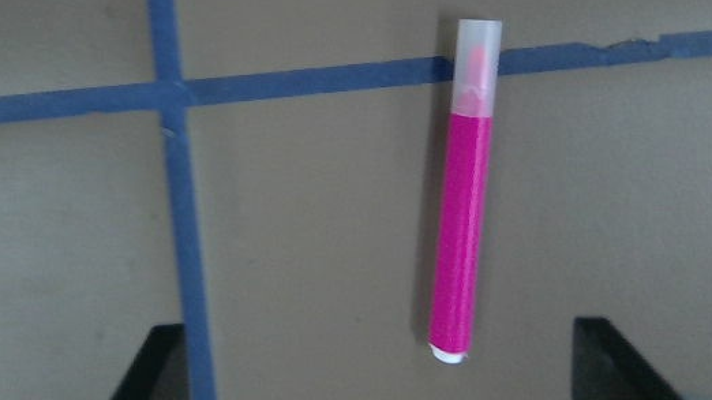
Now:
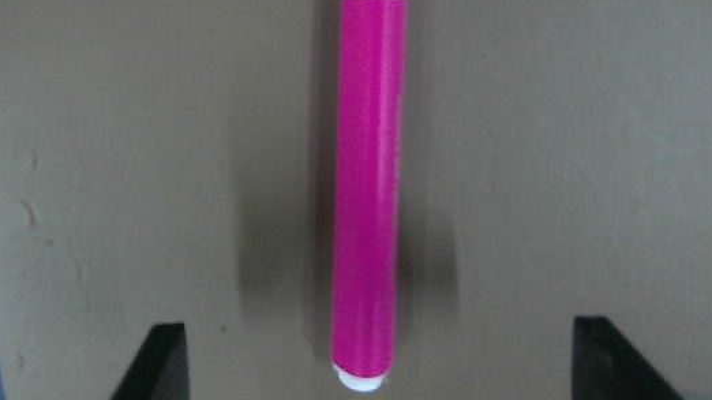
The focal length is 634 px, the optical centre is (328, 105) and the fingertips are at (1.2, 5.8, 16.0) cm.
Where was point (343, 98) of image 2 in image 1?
[448, 178]
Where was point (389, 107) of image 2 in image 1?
[478, 185]
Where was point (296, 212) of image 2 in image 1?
[409, 248]
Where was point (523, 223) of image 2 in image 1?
[557, 257]
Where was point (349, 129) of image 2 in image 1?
[452, 198]
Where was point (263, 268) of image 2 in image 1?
[386, 283]
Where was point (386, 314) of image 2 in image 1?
[468, 313]
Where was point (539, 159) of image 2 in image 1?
[570, 216]
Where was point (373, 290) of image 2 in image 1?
[461, 297]
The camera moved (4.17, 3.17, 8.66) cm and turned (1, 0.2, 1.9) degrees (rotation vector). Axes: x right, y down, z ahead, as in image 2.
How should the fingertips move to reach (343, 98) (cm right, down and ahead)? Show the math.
Same point in image 1: (448, 178)
Lens distortion: small
With the camera's turn undone = (448, 178) rotated by (-1, -0.2, -1.9) degrees = (449, 185)
Disparity in x = 449 − 343 = 106 px
Pixels from centre = 449 − 328 = 121 px
Depth = (focal length × move right − pixels from centre × move ahead) / disparity = (634 × 4.17 − 121 × 8.66) / 106 = (2643.78 − 1047.86) / 106 = 1595.92 / 106 = 15.1 cm
Right of the camera = (x − centre x) × depth / focal length = (343 − 328) × 15.1 / 634 = 0.4 cm
Down from the camera = (y − centre y) × depth / focal length = (98 − 105) × 15.1 / 634 = -0.2 cm
Offset = (right, down, depth) − fingertips = (0.4, -0.2, 15.1) − (1.2, 5.8, 16.0) = (-0.8, -6.0, -0.9) cm
If I closed now, would that point be between the fingertips? no
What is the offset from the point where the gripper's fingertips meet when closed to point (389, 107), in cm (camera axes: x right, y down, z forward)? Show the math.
Same point in image 1: (478, 185)
Lens distortion: small
With the camera's turn undone = (478, 185) rotated by (-1, -0.2, -1.9) degrees = (479, 191)
Disparity in x = 479 − 389 = 90 px
Pixels from centre = 479 − 328 = 151 px
Depth = (focal length × move right − pixels from centre × move ahead) / disparity = (634 × 4.17 − 151 × 8.66) / 90 = (2643.78 − 1307.66) / 90 = 1336.12 / 90 = 14.8 cm
Right of the camera = (x − centre x) × depth / focal length = (389 − 328) × 14.8 / 634 = 1.4 cm
Down from the camera = (y − centre y) × depth / focal length = (107 − 105) × 14.8 / 634 = 0.0 cm
Offset = (right, down, depth) − fingertips = (1.4, 0.0, 14.8) − (1.2, 5.8, 16.0) = (0.2, -5.8, -1.2) cm
If I closed now, would that point be between the fingertips? no
